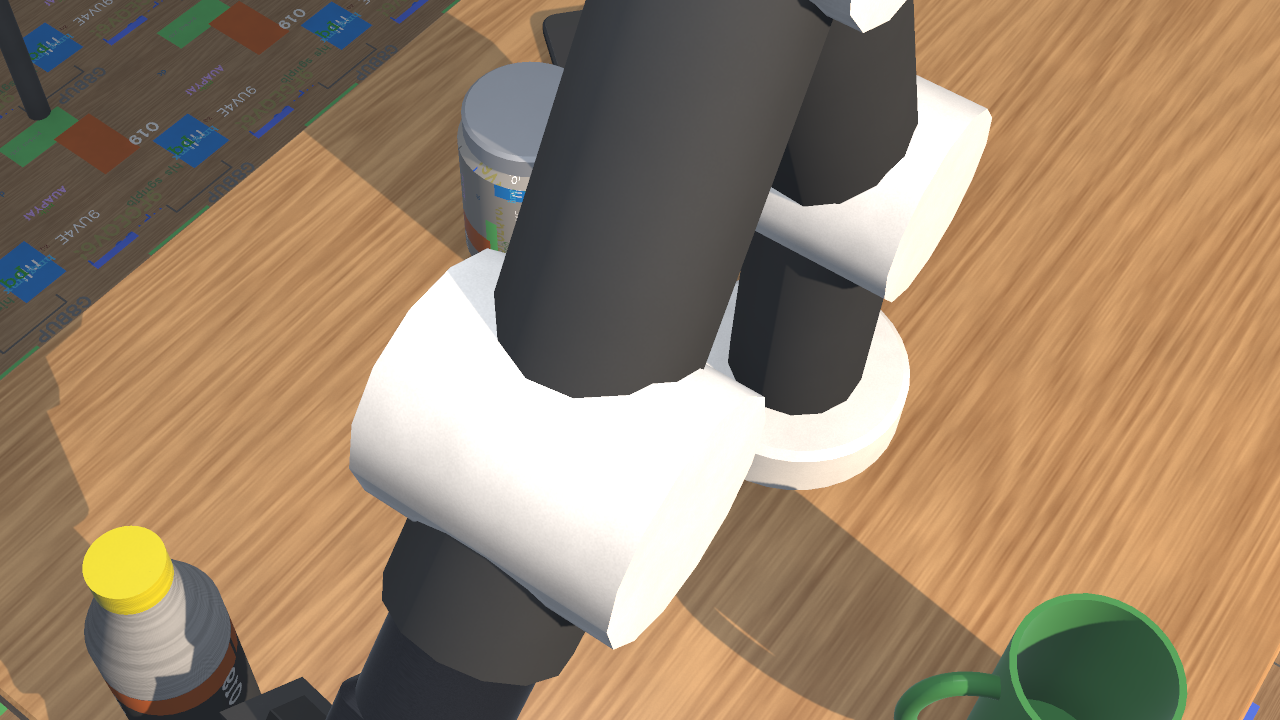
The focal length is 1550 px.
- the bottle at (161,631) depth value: 23 inches
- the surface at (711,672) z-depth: 29 inches
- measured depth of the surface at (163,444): 31 inches
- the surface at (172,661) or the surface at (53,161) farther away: The surface at (53,161)
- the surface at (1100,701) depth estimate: 27 inches
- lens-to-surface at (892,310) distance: 33 inches
